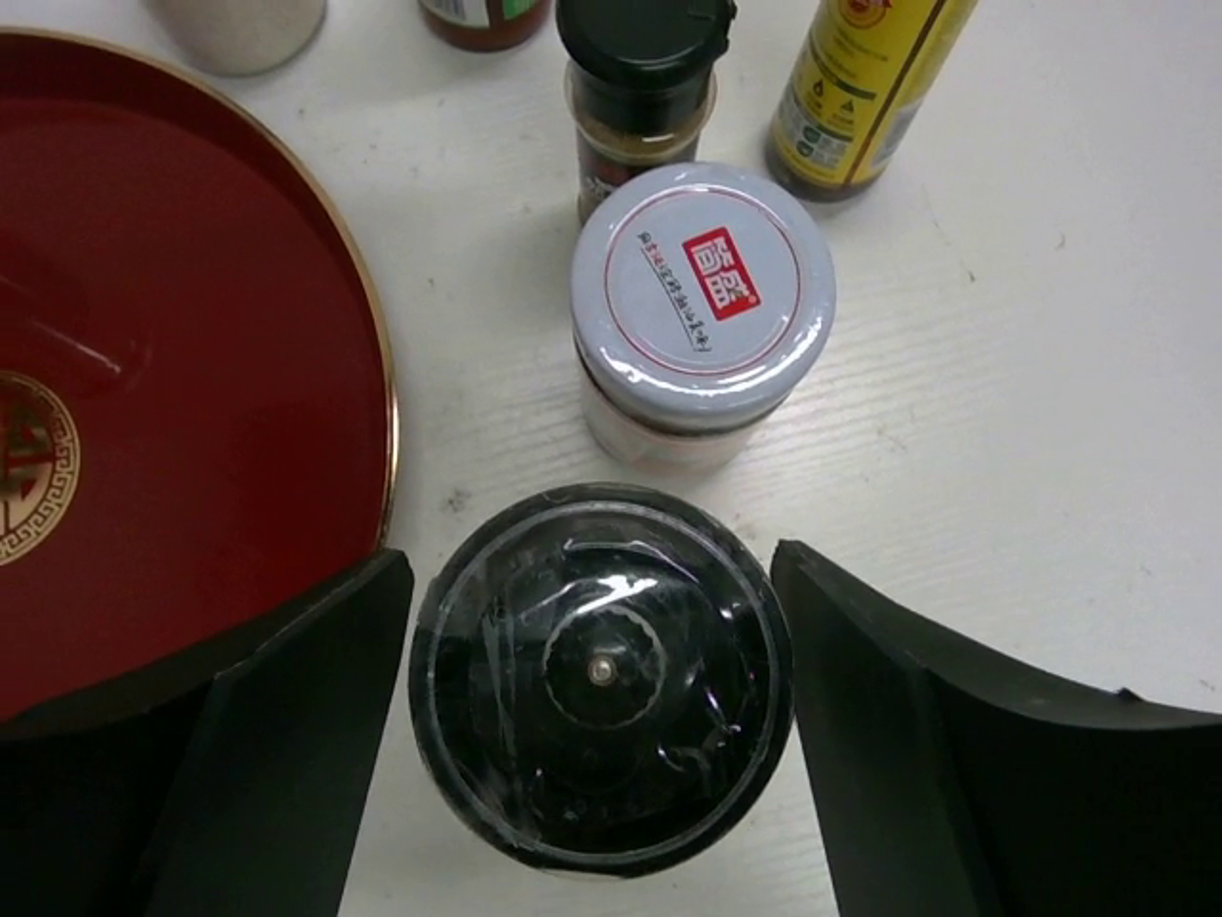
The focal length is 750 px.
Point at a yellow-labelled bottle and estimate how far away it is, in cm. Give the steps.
Pixel: (871, 88)
Edges: (801, 52), (917, 114)
Size in the image = sqrt((917 - 801)^2 + (114 - 52)^2) = 132 px
Real size: about 4.1 cm
Depth = focal length * real size / size in the image = 750 * 4.1 / 132 = 23.3 cm
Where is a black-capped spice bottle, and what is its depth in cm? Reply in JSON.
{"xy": [642, 75], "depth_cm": 16.9}
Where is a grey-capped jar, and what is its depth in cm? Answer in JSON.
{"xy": [703, 295], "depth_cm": 16.7}
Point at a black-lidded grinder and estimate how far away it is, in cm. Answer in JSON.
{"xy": [602, 673], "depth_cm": 11.7}
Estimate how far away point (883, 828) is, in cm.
8.9
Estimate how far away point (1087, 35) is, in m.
0.289
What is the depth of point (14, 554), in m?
0.247
